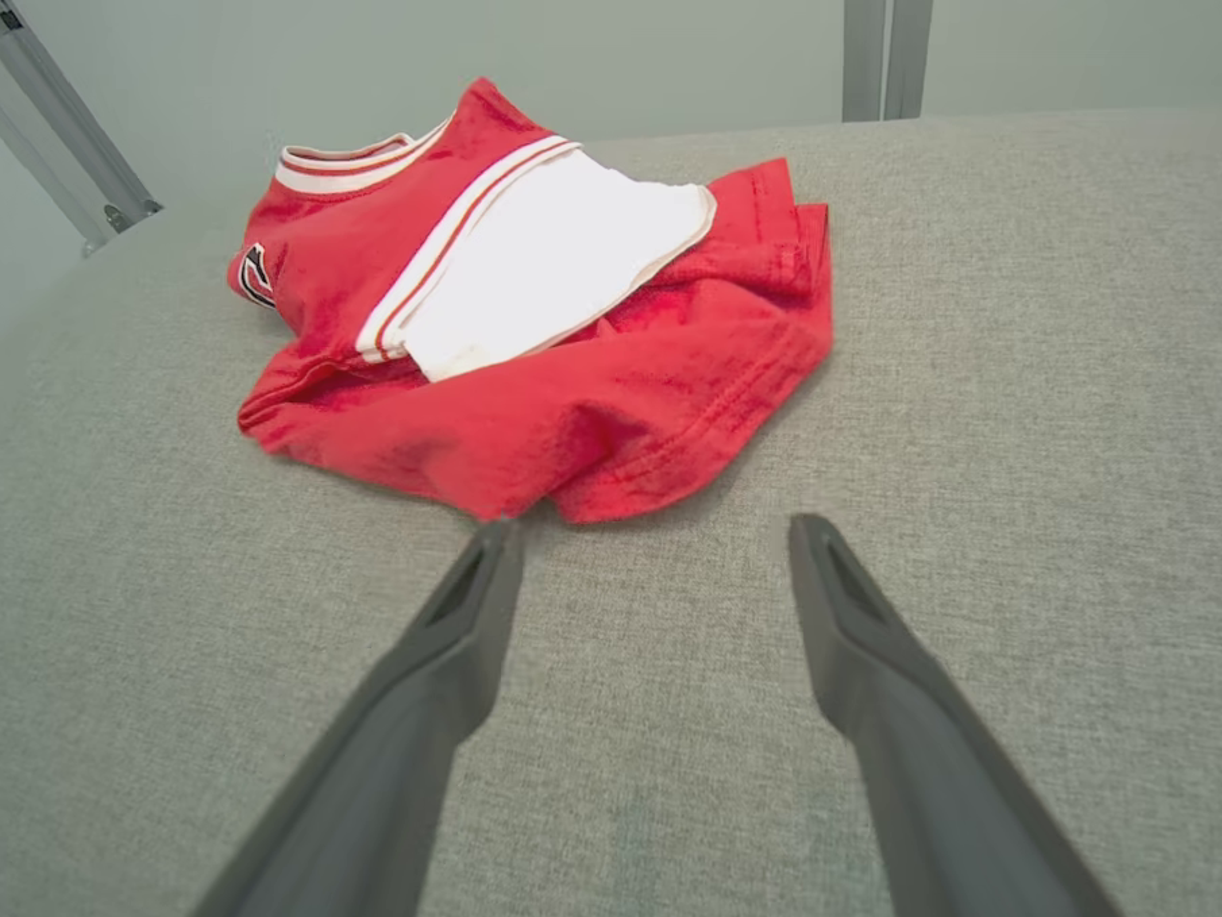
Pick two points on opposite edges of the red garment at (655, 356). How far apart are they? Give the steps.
True size ≈ 19.5 cm
Edges: (360, 479), (830, 285)
Size in the image = √((830 - 360)² + (479 - 285)²) = 508 px
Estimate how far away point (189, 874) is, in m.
0.196
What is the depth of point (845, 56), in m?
0.616
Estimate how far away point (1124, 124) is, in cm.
32.8
